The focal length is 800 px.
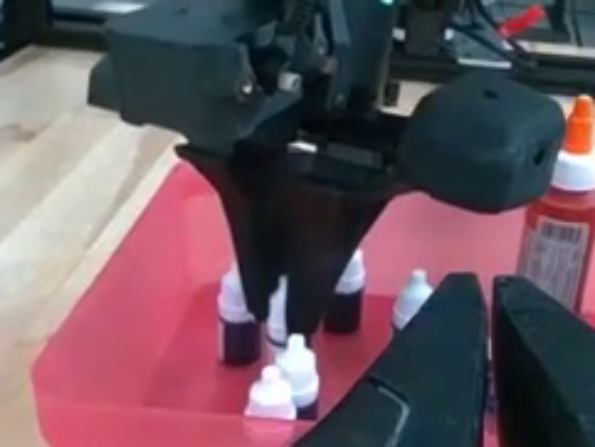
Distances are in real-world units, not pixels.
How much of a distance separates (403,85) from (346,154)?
45.6 centimetres

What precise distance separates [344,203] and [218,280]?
0.144 metres

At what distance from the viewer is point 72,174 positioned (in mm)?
542

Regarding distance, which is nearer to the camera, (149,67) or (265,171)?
(149,67)

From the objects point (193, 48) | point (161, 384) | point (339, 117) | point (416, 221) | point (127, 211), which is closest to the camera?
point (193, 48)

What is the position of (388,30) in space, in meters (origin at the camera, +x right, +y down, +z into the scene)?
(0.033, -0.069, 0.287)

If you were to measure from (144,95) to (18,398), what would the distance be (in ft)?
0.528

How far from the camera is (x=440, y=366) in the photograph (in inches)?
3.06

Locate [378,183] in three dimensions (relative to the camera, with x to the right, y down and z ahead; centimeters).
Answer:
(2.9, -1.4, 28.4)

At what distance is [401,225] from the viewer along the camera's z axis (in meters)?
0.400

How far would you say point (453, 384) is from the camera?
7.4 centimetres

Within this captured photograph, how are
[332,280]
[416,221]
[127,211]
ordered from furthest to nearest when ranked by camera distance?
[127,211], [416,221], [332,280]

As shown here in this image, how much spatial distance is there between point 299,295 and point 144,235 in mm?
74

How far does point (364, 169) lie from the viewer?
28.5cm

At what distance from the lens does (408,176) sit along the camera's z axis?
256mm

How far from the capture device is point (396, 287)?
0.415m

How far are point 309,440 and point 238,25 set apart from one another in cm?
18.9

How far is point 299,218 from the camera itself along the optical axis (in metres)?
0.304

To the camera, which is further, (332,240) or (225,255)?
(225,255)

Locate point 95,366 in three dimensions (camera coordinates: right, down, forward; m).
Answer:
(-0.070, 0.050, 0.303)

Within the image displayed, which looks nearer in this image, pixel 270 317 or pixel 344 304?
pixel 270 317

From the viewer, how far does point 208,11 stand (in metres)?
0.255

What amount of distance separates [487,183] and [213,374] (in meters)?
0.169
